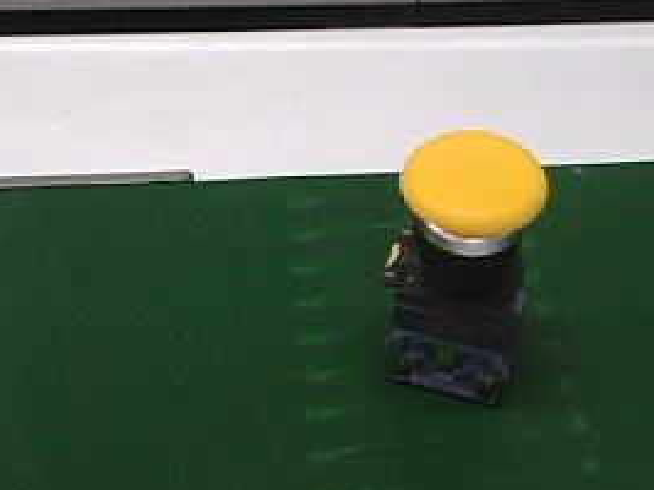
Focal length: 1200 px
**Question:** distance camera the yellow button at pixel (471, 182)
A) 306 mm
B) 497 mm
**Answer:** A)

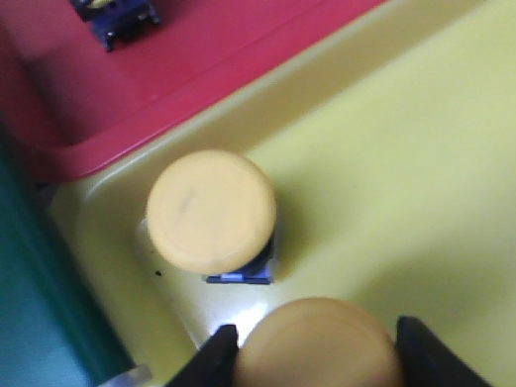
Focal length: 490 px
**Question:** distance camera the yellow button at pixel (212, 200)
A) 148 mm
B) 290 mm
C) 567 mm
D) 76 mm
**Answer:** A)

